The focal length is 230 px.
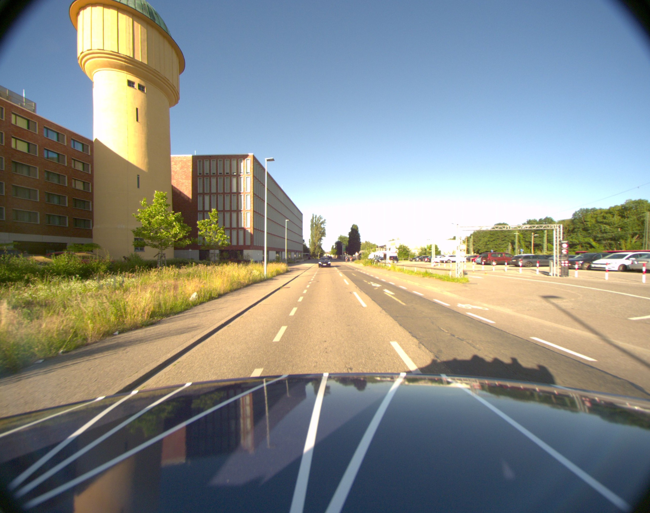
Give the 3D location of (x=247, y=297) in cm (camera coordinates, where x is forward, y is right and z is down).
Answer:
(970, -336, 163)

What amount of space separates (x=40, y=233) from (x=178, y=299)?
42.0m

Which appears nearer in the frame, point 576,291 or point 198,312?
point 198,312

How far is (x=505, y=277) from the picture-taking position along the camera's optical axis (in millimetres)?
16219

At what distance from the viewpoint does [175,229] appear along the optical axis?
16.2 meters

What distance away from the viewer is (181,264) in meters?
21.0

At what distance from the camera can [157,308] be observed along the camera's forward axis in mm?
6903

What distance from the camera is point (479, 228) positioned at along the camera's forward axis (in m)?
15.2

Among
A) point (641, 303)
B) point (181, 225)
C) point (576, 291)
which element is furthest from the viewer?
point (181, 225)

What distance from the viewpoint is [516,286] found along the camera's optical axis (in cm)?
1216

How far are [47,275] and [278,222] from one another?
52.8m

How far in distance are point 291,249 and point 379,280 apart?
64145 mm

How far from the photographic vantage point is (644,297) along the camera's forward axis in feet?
28.7

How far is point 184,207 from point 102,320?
48072mm

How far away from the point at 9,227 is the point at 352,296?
4427cm

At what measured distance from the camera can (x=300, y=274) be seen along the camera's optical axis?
2247 centimetres

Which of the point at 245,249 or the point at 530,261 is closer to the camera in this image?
the point at 530,261

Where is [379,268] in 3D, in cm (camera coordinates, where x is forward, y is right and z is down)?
(3249, 753, 128)

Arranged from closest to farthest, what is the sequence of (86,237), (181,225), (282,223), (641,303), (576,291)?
(641,303) < (576,291) < (181,225) < (86,237) < (282,223)

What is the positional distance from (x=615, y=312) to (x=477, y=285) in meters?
6.31

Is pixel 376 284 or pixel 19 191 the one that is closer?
pixel 376 284

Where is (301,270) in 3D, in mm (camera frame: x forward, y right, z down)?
(28496, -3044, 1452)

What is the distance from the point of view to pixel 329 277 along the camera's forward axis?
60.8 ft
